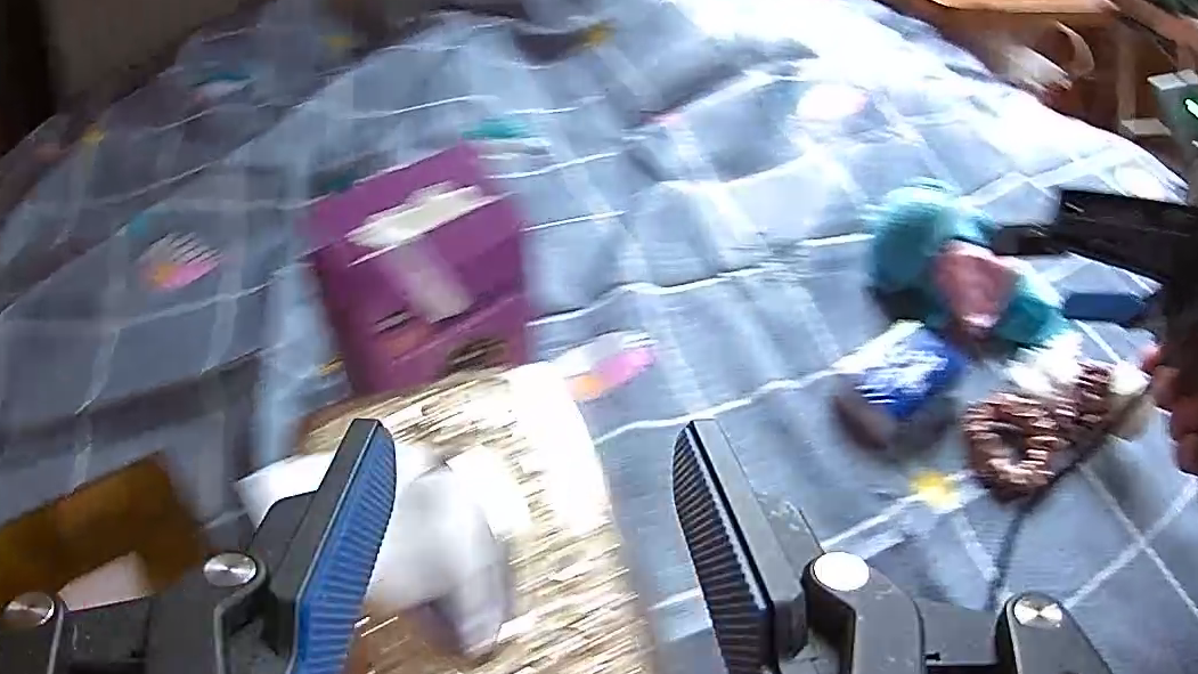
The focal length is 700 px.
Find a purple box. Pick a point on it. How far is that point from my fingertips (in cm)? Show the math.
Where the fingertips would meet: pixel (531, 430), depth ≈ 13.1 cm
Purple box: pixel (424, 262), depth ≈ 30.5 cm
Forward = object depth - fingertip depth = 30.5 - 13.1 = 17.4 cm
Right of the fingertips ≈ -4.7 cm
Down from the fingertips ≈ -2.8 cm
Total distance = √(forward² + right² + down²) = √(17.4² + (-4.7)² + (-2.8)²) = 18.2 cm
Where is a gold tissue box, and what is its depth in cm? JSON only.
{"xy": [503, 659], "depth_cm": 18.5}
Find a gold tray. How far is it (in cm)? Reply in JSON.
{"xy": [11, 568], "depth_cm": 29.0}
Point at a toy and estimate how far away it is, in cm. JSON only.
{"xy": [947, 262], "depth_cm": 41.9}
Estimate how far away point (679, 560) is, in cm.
31.4
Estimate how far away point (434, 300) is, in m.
0.32
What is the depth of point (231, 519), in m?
0.34
